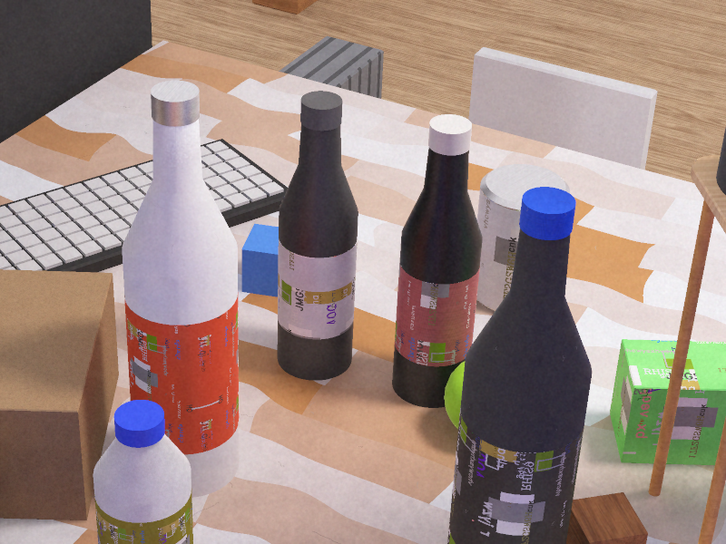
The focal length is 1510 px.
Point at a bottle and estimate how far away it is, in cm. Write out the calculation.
Location: (437, 270)
Edges: (400, 258), (479, 263)
Size in pixels = √((479 - 400)² + (263 - 258)²) = 79 px
Actual size ≈ 5.8 cm
Distance from the camera = focal length · actual size / size in pixels = 1510 · 5.8 / 79 = 110.9 cm
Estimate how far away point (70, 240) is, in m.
1.315
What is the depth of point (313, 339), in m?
1.165
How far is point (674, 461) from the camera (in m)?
1.117
